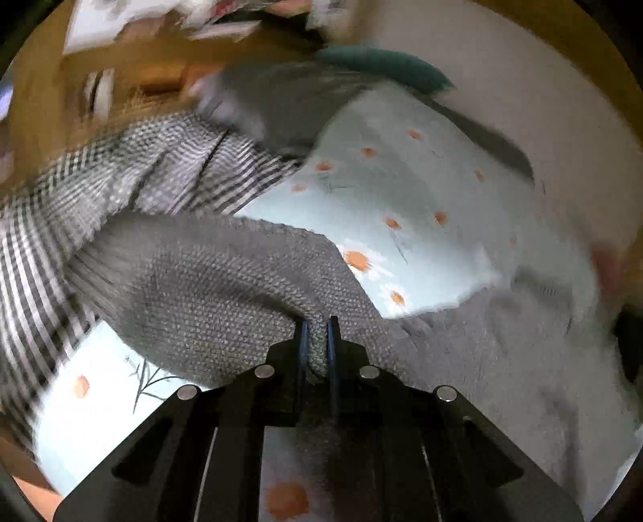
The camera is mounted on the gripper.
The extra depth of the spot at (455, 88) over the spot at (324, 83) is 337 mm.
The Euclidean distance from the spot at (455, 88) to the spot at (517, 253) measures 895 mm.
The spot at (411, 74) lies at roughly 530 mm from the camera.
The range from the camera to the spot at (488, 123) is 680 mm.
